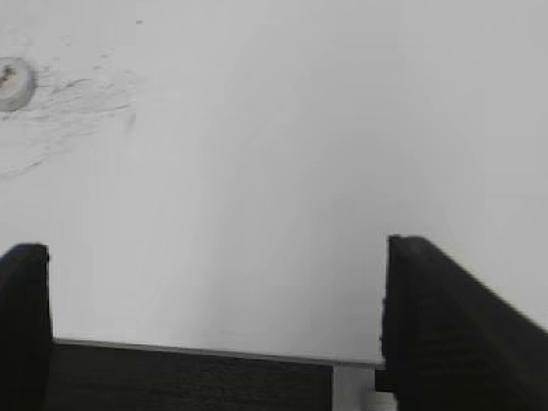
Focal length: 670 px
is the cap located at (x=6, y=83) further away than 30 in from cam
No
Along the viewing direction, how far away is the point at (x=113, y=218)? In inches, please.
Approximately 13.4 in
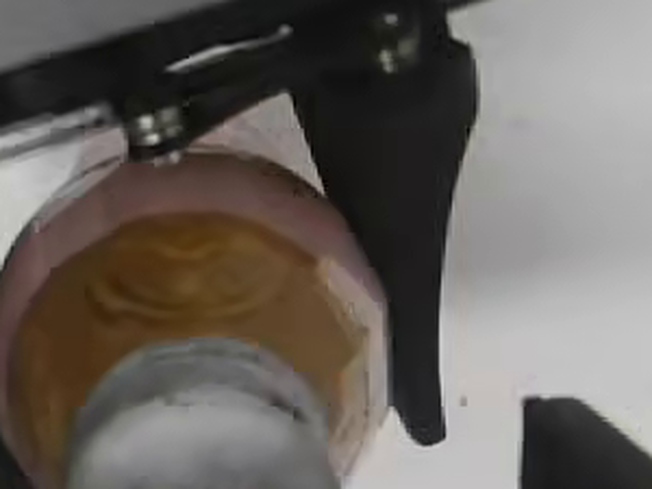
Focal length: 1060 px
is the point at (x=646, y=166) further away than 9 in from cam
Yes
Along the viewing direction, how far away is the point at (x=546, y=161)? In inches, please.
Approximately 12.8 in
